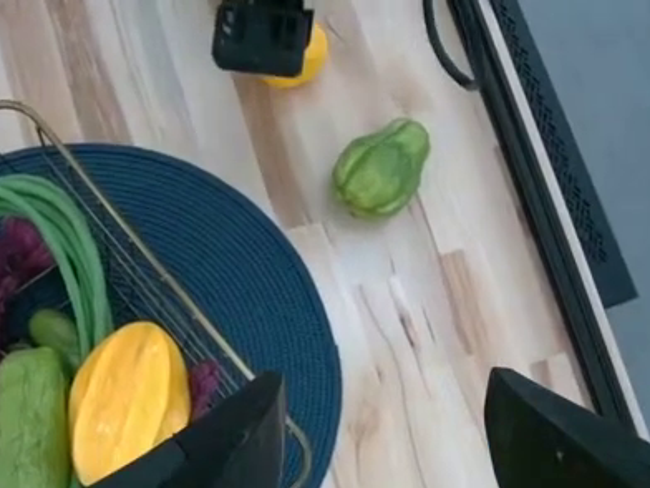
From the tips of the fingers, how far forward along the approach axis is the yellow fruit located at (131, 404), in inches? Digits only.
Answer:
7
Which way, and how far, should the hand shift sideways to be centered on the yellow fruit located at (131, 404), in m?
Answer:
left by 0.13
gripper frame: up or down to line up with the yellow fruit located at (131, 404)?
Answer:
down
